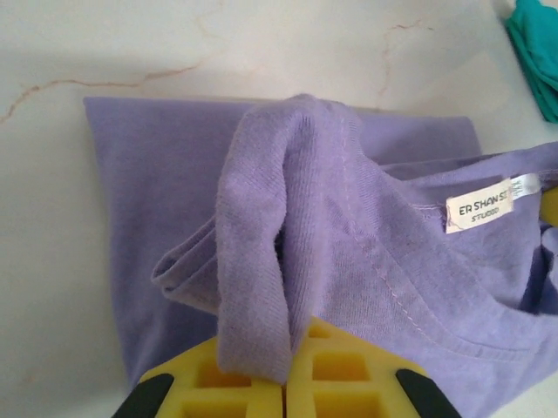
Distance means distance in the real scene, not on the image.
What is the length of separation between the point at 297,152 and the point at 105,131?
0.311 ft

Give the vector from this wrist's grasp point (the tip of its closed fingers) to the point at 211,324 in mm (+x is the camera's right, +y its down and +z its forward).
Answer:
(-27, 8, 34)

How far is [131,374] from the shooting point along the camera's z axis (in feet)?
0.39

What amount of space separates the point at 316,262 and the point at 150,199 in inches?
3.33

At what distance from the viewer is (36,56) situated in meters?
0.13

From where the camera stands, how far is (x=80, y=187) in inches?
5.06

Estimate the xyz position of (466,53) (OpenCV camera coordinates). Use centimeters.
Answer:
(17.1, -14.3, 31.2)

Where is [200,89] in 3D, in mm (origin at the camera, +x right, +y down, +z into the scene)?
(-38, -58, 165)

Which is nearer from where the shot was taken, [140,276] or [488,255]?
[140,276]

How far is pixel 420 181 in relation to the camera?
0.485 feet

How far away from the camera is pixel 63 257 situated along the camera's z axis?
0.12 m

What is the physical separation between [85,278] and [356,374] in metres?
0.10

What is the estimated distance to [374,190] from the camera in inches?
4.65

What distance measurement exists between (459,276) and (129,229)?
124 mm

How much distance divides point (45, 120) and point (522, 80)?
1.398ft

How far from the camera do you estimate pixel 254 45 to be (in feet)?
0.62

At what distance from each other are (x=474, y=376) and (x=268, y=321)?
133 mm

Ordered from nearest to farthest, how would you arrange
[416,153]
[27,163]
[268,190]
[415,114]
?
[268,190]
[27,163]
[416,153]
[415,114]

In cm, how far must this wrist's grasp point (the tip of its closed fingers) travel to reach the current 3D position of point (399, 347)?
4.9

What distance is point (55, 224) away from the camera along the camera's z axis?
0.399 feet

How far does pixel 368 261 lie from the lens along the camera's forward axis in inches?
4.44

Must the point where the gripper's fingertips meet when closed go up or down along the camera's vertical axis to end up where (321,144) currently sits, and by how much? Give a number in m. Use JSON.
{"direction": "up", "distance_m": 0.051}

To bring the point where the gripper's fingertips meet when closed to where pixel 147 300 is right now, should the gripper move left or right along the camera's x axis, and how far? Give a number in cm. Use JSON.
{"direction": "left", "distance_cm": 5.0}

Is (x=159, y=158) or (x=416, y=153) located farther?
(x=416, y=153)

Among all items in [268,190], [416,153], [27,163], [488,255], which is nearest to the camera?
[268,190]

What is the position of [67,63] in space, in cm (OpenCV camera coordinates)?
(-8.6, -5.9, 13.8)

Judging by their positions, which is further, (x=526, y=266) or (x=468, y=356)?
(x=526, y=266)
